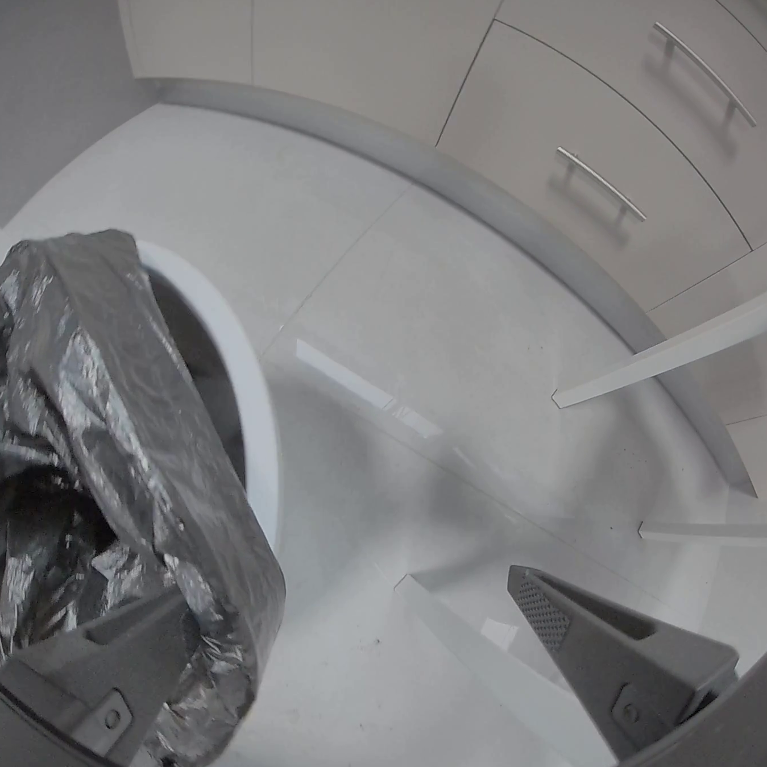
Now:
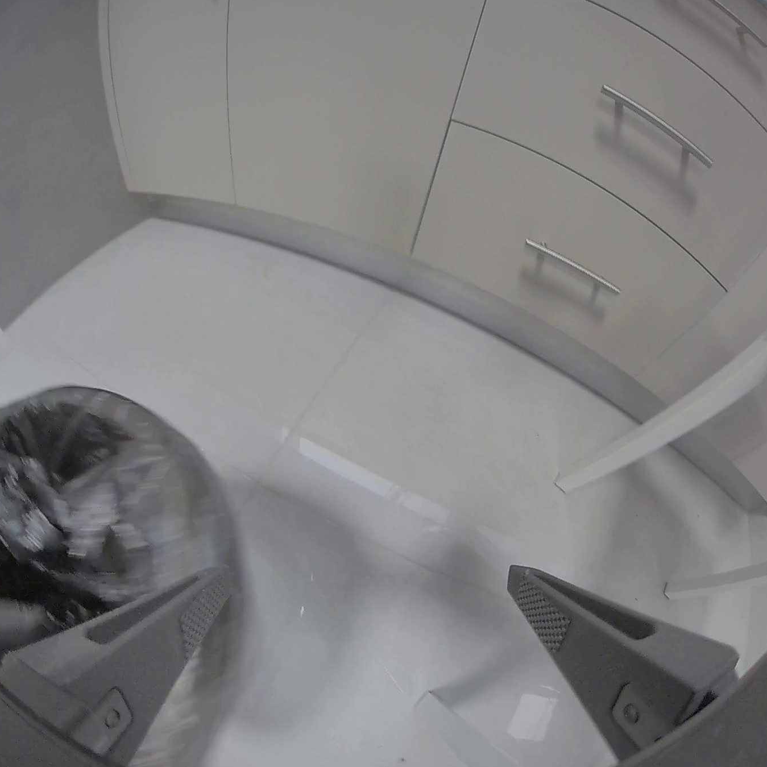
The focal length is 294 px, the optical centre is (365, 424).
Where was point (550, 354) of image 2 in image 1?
[566, 273]
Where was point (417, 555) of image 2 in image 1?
[410, 438]
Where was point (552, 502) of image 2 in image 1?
[546, 414]
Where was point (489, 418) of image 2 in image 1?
[496, 321]
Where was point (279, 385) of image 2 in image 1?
[286, 263]
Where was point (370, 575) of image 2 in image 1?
[364, 452]
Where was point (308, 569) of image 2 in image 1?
[303, 441]
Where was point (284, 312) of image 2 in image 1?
[296, 194]
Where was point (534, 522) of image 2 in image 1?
[526, 428]
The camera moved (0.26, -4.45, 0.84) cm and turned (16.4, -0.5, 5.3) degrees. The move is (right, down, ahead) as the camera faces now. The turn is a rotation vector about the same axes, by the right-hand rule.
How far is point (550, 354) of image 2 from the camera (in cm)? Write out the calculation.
Match in image 1: (566, 273)
Lens distortion: too large to triangulate
Estimated depth ≈ 53.0 cm
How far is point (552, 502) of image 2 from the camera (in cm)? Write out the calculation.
Match in image 1: (546, 414)
Lens distortion: too large to triangulate
Estimated depth ≈ 40.1 cm
